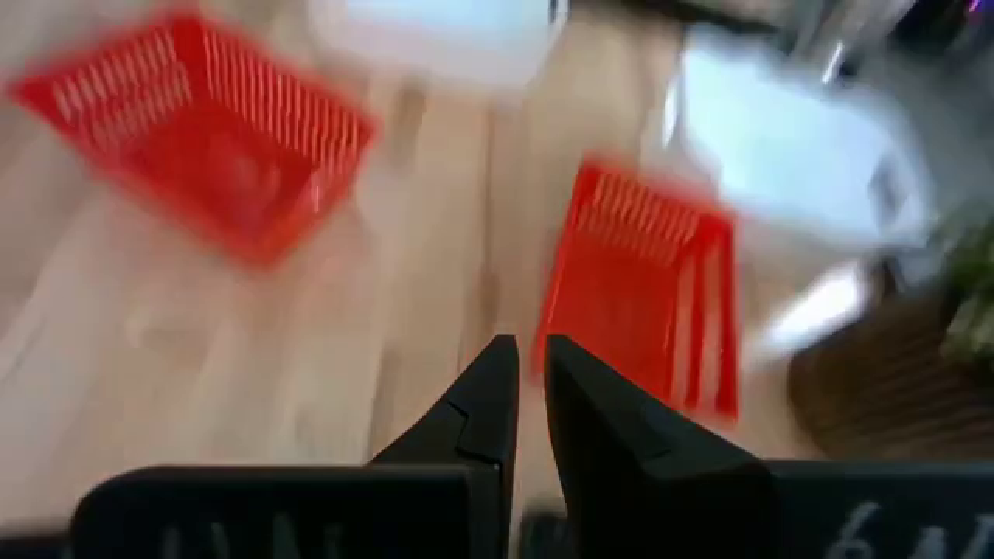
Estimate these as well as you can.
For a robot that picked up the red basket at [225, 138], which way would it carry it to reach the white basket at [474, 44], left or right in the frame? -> right
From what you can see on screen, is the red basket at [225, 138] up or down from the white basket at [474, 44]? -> down
